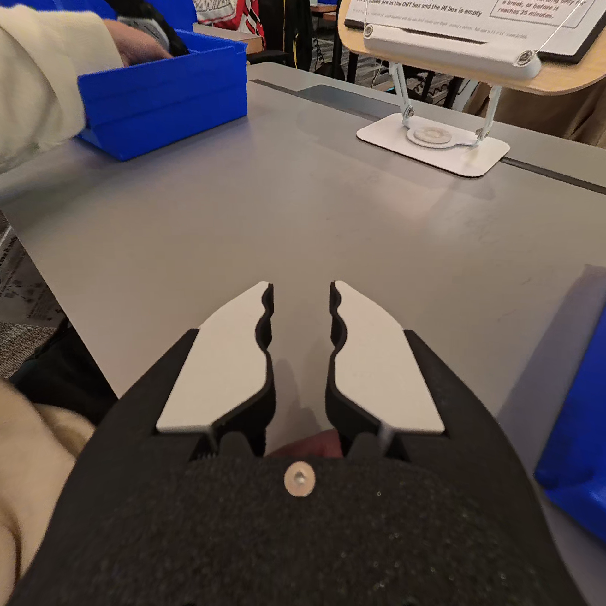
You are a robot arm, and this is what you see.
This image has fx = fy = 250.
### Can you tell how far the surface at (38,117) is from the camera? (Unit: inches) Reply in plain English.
Relative to the camera, the surface at (38,117) sits at a depth of 11.2 inches.

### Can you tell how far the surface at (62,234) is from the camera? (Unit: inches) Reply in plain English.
Relative to the camera, the surface at (62,234) sits at a depth of 11.2 inches.

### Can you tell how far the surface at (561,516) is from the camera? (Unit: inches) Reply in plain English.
Relative to the camera, the surface at (561,516) sits at a depth of 5.7 inches.

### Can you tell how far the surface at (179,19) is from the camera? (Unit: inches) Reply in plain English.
Relative to the camera, the surface at (179,19) sits at a depth of 28.1 inches.

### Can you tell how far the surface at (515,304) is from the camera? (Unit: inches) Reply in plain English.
Relative to the camera, the surface at (515,304) sits at a depth of 9.3 inches.

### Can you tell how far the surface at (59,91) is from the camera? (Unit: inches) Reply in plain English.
Relative to the camera, the surface at (59,91) sits at a depth of 11.3 inches.

